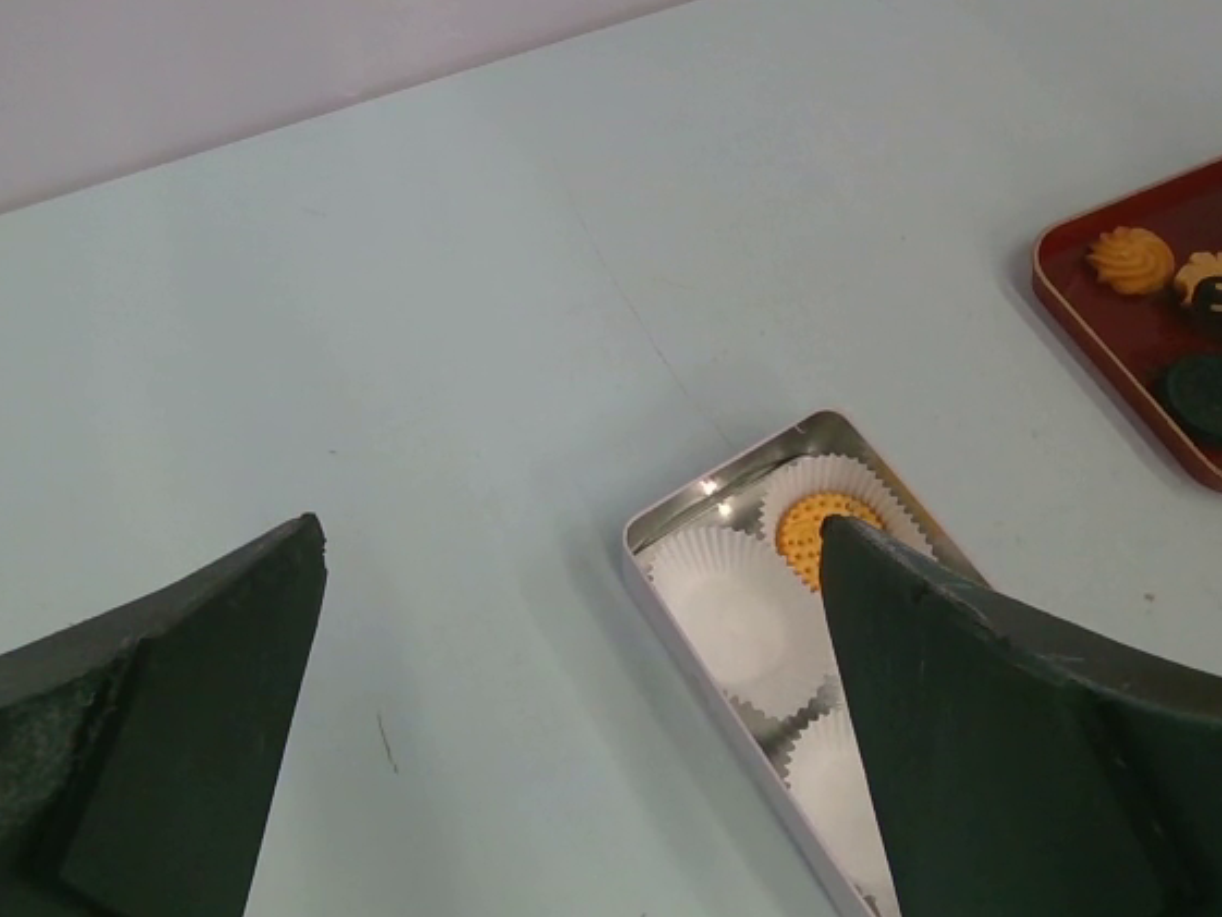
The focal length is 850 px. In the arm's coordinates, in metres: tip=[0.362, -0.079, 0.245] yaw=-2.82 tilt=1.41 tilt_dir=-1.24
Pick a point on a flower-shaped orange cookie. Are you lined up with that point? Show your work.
Flower-shaped orange cookie: at (1207, 264)
Going straight down, the gripper lands at: (616, 764)
Offset right in the picture ~ 0.308 m
Offset up in the picture ~ 0.229 m
Picture right, in the arm's axes = (cos(yaw), sin(yaw)) = (cos(-2.82), sin(-2.82)) = (-0.949, -0.316)
Picture up, in the arm's axes = (-sin(yaw), cos(yaw)) = (0.316, -0.949)
Move = offset right * picture right + offset up * picture up = 0.308 * (-0.949, -0.316) + 0.229 * (0.316, -0.949) = (-0.220, -0.315) m
Target = tip + move = (0.362, -0.079) + (-0.220, -0.315) = (0.142, -0.394) m
Length of the move = sqrt((-0.220)**2 + (-0.315)**2) = 0.384 m
Lined up (within 0.02 m)? 0.384 >= 0.02, so no
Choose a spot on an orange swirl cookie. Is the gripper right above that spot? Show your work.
Orange swirl cookie: at (1129, 258)
Going straight down, the gripper lands at: (616, 764)
Offset right in the picture ~ 0.273 m
Offset up in the picture ~ 0.236 m
Picture right, in the arm's axes = (cos(yaw), sin(yaw)) = (cos(-2.82), sin(-2.82)) = (-0.949, -0.316)
Picture up, in the arm's axes = (-sin(yaw), cos(yaw)) = (0.316, -0.949)
Move = offset right * picture right + offset up * picture up = 0.273 * (-0.949, -0.316) + 0.236 * (0.316, -0.949) = (-0.185, -0.310) m
Target = tip + move = (0.362, -0.079) + (-0.185, -0.310) = (0.177, -0.389) m
Length of the move = sqrt((-0.185)**2 + (-0.310)**2) = 0.361 m
Lined up (within 0.02 m)? 0.361 >= 0.02, so no
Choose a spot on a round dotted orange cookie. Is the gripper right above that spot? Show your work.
Round dotted orange cookie: at (800, 526)
Going straight down, the gripper lands at: (616, 764)
Offset right in the picture ~ 0.085 m
Offset up in the picture ~ 0.095 m
Picture right, in the arm's axes = (cos(yaw), sin(yaw)) = (cos(-2.82), sin(-2.82)) = (-0.949, -0.316)
Picture up, in the arm's axes = (-sin(yaw), cos(yaw)) = (0.316, -0.949)
Move = offset right * picture right + offset up * picture up = 0.085 * (-0.949, -0.316) + 0.095 * (0.316, -0.949) = (-0.051, -0.117) m
Target = tip + move = (0.362, -0.079) + (-0.051, -0.117) = (0.311, -0.196) m
Length of the move = sqrt((-0.051)**2 + (-0.117)**2) = 0.128 m
Lined up (within 0.02 m)? 0.128 >= 0.02, so no
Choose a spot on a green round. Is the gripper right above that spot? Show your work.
Green round: at (1212, 395)
Going straight down, the gripper lands at: (616, 764)
Offset right in the picture ~ 0.287 m
Offset up in the picture ~ 0.155 m
Picture right, in the arm's axes = (cos(yaw), sin(yaw)) = (cos(-2.82), sin(-2.82)) = (-0.949, -0.316)
Picture up, in the arm's axes = (-sin(yaw), cos(yaw)) = (0.316, -0.949)
Move = offset right * picture right + offset up * picture up = 0.287 * (-0.949, -0.316) + 0.155 * (0.316, -0.949) = (-0.223, -0.238) m
Target = tip + move = (0.362, -0.079) + (-0.223, -0.238) = (0.139, -0.317) m
Length of the move = sqrt((-0.223)**2 + (-0.238)**2) = 0.326 m
Lined up (within 0.02 m)? 0.326 >= 0.02, so no
